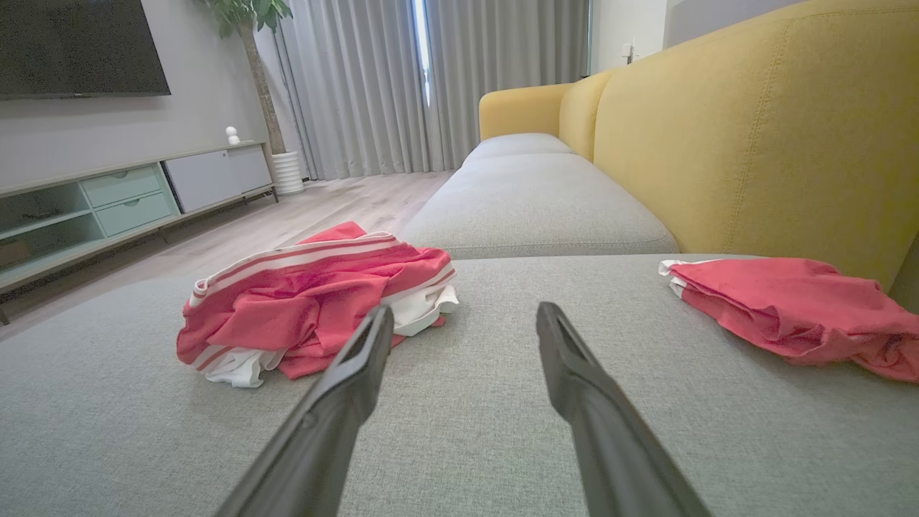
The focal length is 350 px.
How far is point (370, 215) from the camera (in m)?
2.28
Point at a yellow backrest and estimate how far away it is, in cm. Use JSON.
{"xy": [757, 135], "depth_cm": 48.7}
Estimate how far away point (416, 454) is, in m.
0.21
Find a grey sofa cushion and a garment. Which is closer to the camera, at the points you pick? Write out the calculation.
Grey sofa cushion: pixel (528, 205), depth ≈ 74.3 cm
Garment: pixel (276, 311), depth ≈ 26.6 cm
Compare the depths: 26.6 < 74.3
Answer: garment
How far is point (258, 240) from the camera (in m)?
2.03
